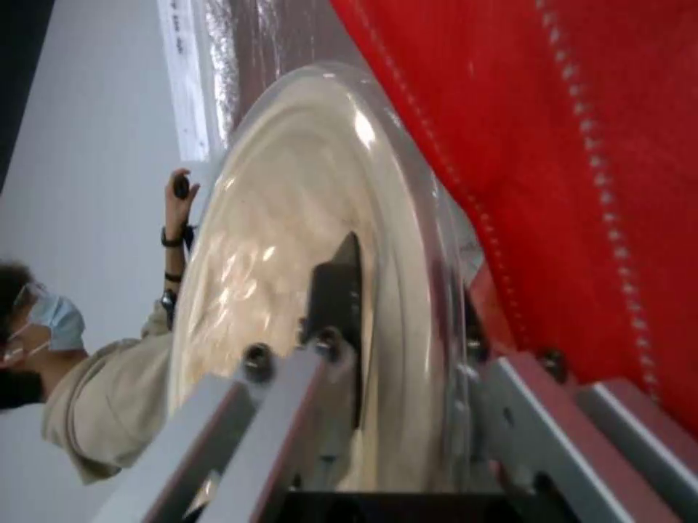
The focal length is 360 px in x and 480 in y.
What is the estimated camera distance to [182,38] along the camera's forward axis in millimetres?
269

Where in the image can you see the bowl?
(305, 240)

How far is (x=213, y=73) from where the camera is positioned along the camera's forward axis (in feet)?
0.964

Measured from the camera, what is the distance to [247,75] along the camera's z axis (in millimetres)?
293

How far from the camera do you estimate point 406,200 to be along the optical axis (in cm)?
11.5

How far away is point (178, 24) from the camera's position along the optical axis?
263 mm

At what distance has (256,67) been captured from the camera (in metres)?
0.291

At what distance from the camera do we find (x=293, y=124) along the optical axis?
0.550 feet

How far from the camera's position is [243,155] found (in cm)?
19.4
